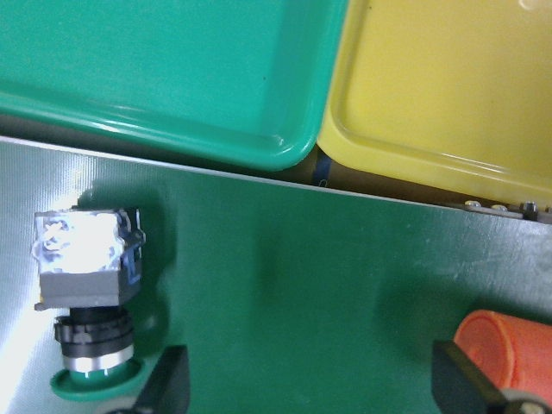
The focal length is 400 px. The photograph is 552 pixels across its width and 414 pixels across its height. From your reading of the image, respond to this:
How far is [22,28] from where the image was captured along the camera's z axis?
237 millimetres

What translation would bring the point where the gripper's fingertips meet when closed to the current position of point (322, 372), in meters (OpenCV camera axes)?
(0.010, 0.023, 0.038)

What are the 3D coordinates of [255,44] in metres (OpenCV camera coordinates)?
(-0.016, -0.099, 0.246)

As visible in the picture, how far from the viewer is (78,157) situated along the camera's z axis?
18.2 centimetres

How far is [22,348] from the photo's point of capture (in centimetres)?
18.7

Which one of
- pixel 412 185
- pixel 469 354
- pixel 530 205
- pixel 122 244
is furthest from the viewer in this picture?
pixel 412 185

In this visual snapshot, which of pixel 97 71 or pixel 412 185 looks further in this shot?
pixel 412 185

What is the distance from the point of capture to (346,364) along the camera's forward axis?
19.8cm

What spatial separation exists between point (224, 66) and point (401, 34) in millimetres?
115

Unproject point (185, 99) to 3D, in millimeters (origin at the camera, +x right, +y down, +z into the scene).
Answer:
(-59, -64, 245)

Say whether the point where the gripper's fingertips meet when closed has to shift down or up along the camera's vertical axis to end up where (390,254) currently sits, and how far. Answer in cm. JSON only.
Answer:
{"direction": "up", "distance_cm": 3.5}

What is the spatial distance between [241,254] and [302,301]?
0.125 feet

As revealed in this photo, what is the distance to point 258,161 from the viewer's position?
0.734 feet

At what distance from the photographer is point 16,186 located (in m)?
0.181

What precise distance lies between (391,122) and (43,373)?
0.239 meters

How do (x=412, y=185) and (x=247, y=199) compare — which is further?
(x=412, y=185)

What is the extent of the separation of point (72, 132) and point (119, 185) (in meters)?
0.087

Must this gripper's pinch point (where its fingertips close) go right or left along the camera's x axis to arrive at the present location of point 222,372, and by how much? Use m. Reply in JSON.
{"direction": "left", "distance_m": 0.040}

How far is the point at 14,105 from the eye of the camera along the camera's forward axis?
217 mm

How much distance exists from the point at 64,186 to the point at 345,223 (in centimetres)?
13.2

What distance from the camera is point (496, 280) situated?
0.201m

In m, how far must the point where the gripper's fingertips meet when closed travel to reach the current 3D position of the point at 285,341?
0.038

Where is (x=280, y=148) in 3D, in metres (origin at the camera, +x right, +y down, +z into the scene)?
(0.000, -0.032, 0.227)

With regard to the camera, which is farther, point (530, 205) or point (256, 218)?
point (530, 205)

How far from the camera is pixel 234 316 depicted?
0.633 feet

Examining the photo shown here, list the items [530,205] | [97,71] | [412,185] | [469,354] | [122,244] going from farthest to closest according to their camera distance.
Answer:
[412,185] → [97,71] → [530,205] → [469,354] → [122,244]

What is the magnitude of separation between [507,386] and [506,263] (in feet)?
0.209
